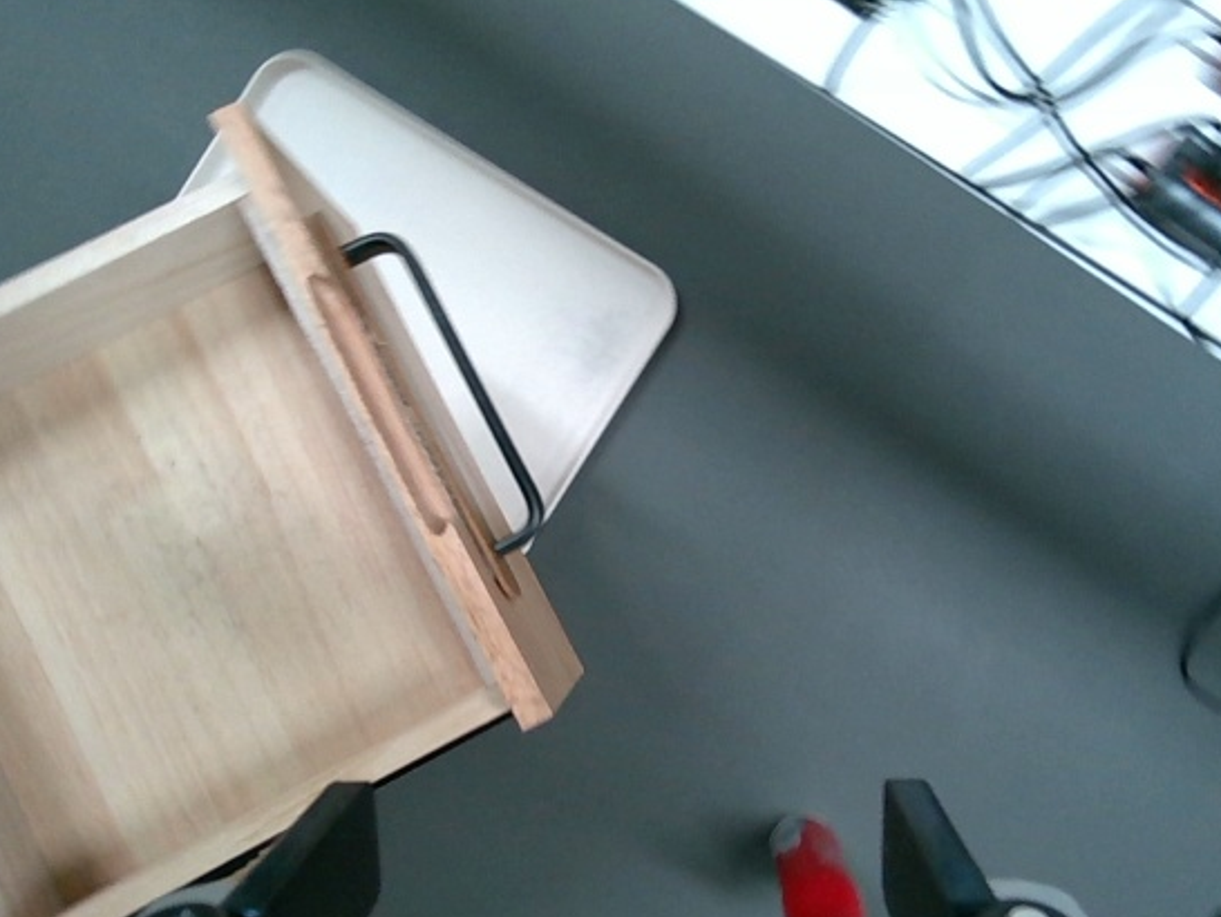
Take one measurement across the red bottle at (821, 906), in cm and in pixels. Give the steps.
Physical size ≈ 4.8 cm
Endpoints: (786, 914), (861, 899)
Size in the image = √((861 − 786)² + (914 − 899)²) = 76 px
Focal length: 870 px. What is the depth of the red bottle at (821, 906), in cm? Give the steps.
Depth = focal length × physical size ÷ size in the image = 870 × 4.8 ÷ 76 = 54.9 cm
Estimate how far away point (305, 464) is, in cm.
46.1
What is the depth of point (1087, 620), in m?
0.660
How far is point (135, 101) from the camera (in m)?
0.675
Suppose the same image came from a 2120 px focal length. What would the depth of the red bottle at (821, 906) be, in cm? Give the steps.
Depth = focal length × physical size ÷ size in the image = 2120 × 4.8 ÷ 76 = 133.9 cm
